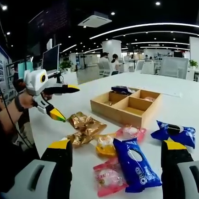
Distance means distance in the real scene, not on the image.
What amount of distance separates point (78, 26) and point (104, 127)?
4.51 m

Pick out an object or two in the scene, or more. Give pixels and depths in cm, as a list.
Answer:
- blue Oreo pack [136, 163]: 11.6 cm
- dark blue pack [121, 90]: 37.4 cm
- box [127, 104]: 34.6 cm
- nut packets [83, 121]: 29.2 cm
- pink packet [108, 176]: 11.4 cm
- yellow packet [105, 144]: 18.9 cm

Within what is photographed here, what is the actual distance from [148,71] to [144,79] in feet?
13.40

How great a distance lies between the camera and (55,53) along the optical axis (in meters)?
0.73

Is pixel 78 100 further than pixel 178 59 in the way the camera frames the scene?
No

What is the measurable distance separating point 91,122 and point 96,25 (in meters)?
3.97

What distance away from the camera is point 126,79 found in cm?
79.6

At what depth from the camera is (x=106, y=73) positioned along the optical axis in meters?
3.39

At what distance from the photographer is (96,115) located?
338 mm

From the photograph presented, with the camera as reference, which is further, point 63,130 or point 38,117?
point 38,117

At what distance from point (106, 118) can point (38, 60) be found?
5524 millimetres

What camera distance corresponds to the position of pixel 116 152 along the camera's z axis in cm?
16.3

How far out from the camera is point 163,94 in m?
0.42

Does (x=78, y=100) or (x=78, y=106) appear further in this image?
(x=78, y=100)

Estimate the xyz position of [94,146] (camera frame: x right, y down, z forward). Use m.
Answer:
(-0.016, 0.111, 0.208)

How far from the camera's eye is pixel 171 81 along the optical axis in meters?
0.64

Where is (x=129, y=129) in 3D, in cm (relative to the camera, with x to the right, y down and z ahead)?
(7.1, 7.3, 21.9)

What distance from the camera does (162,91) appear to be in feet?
1.51
